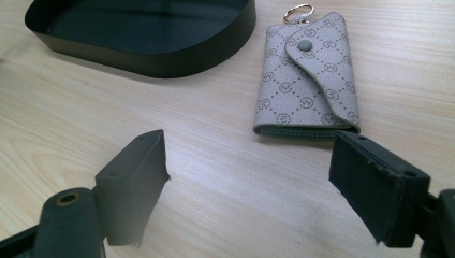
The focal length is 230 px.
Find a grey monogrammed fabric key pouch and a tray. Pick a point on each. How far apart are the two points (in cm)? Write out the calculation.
Grey monogrammed fabric key pouch: at (307, 102), depth ≈ 14.9 cm
Tray: at (160, 39), depth ≈ 24.7 cm
Gap in the image plane ≈ 14.5 cm
Depth gap = 24.7 - 14.9 = 9.8 cm
Straight-line distance = √(gap in the image plane² + depth gap²) = √(14.5² + 9.8²) = 17.5 cm
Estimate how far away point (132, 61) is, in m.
0.211
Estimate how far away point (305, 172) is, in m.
0.146
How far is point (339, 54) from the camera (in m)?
0.160
